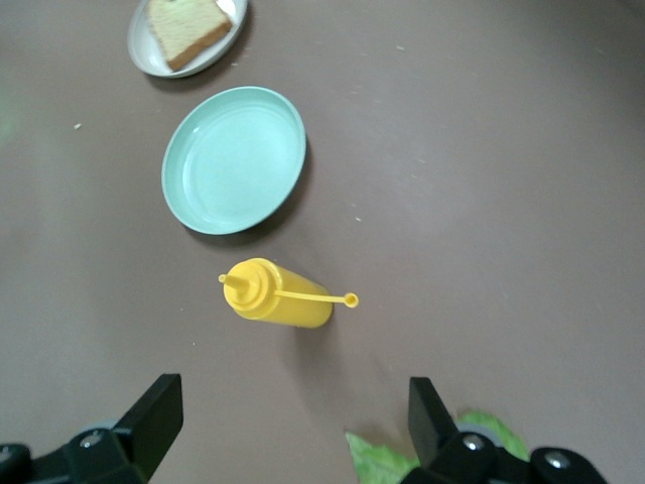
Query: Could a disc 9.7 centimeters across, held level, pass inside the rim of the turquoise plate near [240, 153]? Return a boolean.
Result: True
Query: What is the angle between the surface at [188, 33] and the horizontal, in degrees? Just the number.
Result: 3
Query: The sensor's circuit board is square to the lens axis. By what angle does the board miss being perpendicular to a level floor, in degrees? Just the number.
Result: 67
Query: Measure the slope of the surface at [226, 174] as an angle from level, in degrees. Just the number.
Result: 1
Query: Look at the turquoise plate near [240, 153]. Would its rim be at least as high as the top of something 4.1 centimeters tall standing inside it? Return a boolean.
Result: False
